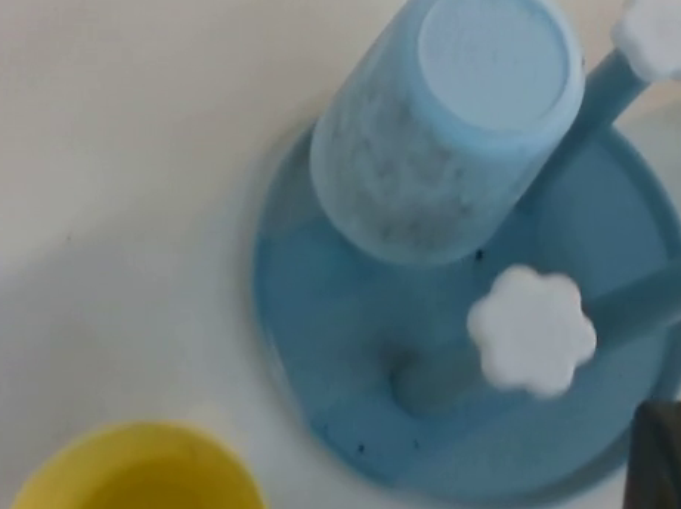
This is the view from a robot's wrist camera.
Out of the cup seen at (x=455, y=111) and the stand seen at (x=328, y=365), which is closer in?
Looks like the cup.

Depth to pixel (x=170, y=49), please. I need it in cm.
I'd say 42.0 cm.

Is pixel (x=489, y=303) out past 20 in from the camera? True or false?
false

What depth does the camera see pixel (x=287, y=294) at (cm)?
I'd say 38.4 cm.

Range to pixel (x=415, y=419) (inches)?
The camera is 14.8 in from pixel (x=415, y=419).

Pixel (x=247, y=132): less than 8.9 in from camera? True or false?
false

